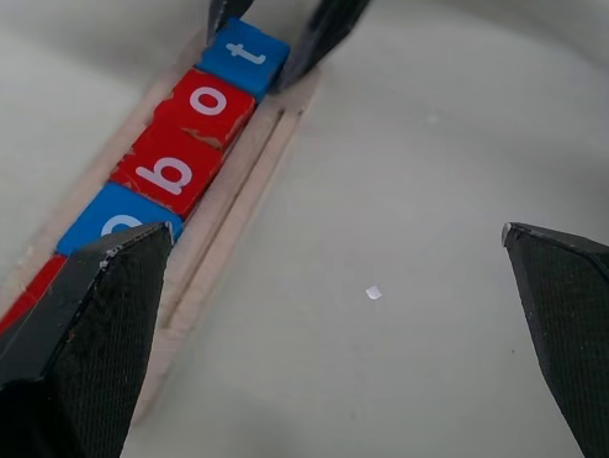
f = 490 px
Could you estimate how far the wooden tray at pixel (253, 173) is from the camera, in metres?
0.188 metres
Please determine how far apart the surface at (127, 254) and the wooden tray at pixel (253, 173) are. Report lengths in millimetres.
113 millimetres
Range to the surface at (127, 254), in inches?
3.1 inches
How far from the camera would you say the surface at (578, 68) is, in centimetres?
27.0 centimetres
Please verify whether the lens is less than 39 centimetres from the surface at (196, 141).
yes
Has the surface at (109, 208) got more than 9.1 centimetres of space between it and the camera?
yes
